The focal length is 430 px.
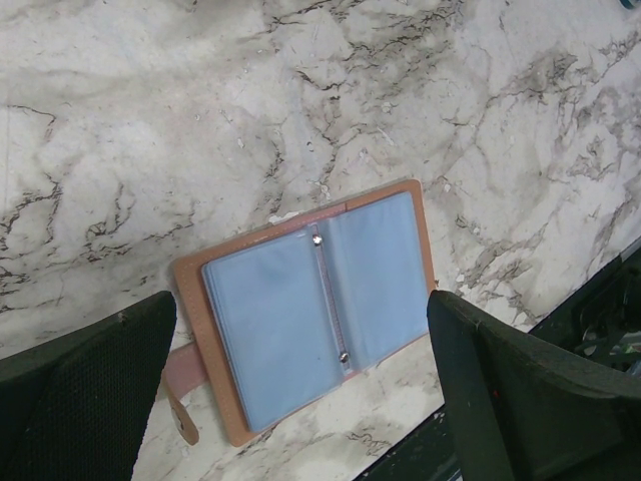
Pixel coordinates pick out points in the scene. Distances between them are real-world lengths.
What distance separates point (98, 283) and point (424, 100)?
218 mm

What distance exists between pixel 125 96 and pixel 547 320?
37.7 cm

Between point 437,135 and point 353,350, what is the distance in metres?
0.152

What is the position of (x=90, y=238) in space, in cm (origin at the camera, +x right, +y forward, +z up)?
(-9.7, 18.3, 0.1)

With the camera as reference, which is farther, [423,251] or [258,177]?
[423,251]

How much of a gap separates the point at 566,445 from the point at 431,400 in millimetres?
261

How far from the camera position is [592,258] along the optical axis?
42.5 centimetres

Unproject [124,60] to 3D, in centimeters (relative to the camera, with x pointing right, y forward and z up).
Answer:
(-8.3, 18.4, 7.6)

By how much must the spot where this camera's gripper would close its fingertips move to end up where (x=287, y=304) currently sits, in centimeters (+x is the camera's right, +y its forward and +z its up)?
(-1.0, 7.6, -1.3)

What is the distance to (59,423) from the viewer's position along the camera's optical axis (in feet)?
0.268

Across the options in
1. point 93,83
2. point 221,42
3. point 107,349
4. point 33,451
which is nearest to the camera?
point 33,451

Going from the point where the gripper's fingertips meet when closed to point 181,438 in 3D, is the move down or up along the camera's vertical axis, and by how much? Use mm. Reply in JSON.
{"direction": "down", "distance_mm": 77}

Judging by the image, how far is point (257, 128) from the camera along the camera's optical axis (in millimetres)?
220

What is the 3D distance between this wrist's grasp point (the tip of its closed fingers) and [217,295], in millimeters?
70

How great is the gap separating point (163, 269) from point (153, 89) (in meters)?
0.080

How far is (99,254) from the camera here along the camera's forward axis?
0.185m

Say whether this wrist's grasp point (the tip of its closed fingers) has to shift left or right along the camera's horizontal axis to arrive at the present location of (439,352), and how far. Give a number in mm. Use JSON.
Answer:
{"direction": "right", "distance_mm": 44}

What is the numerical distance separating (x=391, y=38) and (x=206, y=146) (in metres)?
0.136

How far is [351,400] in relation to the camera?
0.885ft

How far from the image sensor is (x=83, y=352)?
0.090 metres

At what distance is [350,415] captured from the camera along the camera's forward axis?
27.0cm

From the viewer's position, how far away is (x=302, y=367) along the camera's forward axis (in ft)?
0.770

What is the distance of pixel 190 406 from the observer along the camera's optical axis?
21.3 cm

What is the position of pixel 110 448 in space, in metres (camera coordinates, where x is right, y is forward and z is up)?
(-0.049, 0.101, -0.049)

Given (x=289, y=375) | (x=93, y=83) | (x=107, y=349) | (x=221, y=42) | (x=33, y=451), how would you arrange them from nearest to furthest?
(x=33, y=451), (x=107, y=349), (x=93, y=83), (x=221, y=42), (x=289, y=375)

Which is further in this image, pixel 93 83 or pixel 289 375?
pixel 289 375

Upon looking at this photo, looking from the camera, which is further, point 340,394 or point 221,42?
point 340,394
